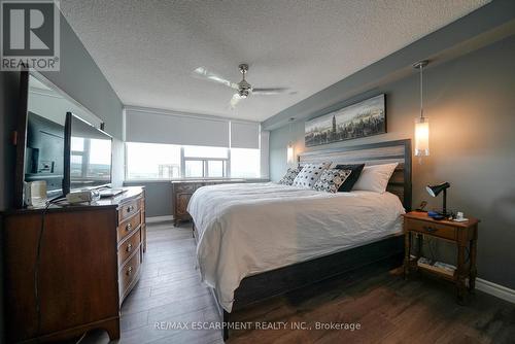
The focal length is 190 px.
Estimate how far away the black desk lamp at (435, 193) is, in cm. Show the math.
Edges: (443, 182), (443, 216)
Actual size ≈ 32.6 cm
Size in the image = 216 − 182 = 34 px
Depth = focal length × actual size ÷ size in the image = 190 × 32.6 ÷ 34 = 182.2 cm
